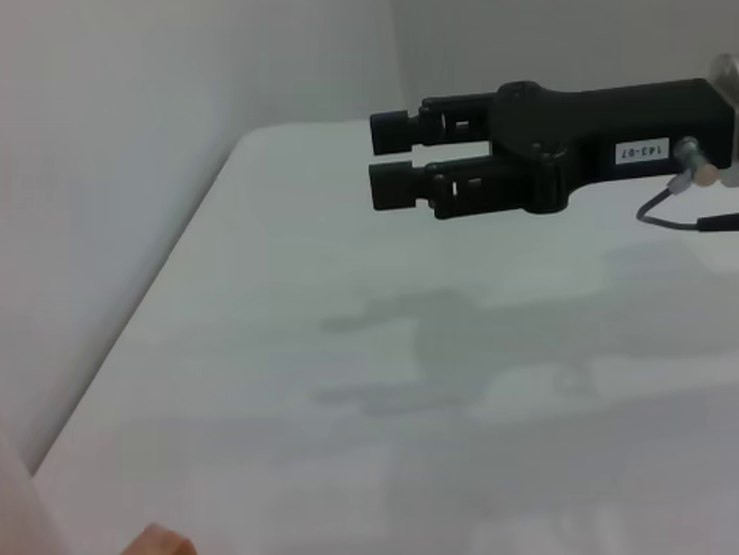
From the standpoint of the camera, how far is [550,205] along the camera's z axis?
1.147 feet

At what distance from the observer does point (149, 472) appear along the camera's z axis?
454 mm

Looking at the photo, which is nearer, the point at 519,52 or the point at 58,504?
the point at 58,504

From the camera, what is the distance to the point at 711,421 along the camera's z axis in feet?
1.390

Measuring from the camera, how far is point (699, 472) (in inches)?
15.83

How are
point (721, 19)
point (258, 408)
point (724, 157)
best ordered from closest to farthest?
point (724, 157) < point (258, 408) < point (721, 19)

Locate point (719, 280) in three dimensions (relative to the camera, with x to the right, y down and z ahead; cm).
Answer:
(18.1, 0.1, 49.7)

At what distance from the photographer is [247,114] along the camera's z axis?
0.686 m

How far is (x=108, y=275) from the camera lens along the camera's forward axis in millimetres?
519

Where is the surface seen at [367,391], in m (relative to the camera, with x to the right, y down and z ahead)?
(-0.001, 0.057, 0.473)

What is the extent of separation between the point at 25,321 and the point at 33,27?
0.139m

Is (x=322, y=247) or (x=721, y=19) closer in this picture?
(x=322, y=247)

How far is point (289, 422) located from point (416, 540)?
97 millimetres

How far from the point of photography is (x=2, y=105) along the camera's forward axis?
0.430m

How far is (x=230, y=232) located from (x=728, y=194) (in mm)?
303

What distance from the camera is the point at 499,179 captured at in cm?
35.4

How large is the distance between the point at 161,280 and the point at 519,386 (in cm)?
23.8

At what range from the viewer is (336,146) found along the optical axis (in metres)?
0.683

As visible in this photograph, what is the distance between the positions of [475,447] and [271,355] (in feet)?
0.427

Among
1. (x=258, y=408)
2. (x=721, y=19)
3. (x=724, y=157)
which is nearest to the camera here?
(x=724, y=157)

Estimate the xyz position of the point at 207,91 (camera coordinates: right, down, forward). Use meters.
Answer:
(-0.107, -0.123, 0.625)

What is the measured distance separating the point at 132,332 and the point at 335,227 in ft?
0.464

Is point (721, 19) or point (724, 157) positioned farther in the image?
point (721, 19)
